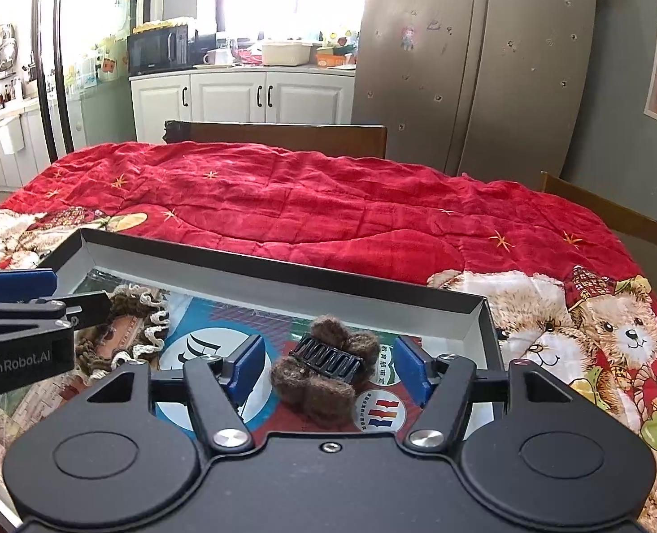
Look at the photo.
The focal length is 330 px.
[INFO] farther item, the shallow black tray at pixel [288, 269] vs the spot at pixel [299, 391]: The shallow black tray at pixel [288, 269]
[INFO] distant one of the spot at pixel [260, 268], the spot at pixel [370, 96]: The spot at pixel [370, 96]
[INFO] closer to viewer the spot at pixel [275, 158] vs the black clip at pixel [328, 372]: The black clip at pixel [328, 372]
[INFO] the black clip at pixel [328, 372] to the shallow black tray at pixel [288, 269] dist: 7.9cm
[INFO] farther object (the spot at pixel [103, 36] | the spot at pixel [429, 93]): The spot at pixel [103, 36]
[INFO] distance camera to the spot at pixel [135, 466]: 4.2cm
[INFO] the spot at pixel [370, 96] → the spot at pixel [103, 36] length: 168.0cm
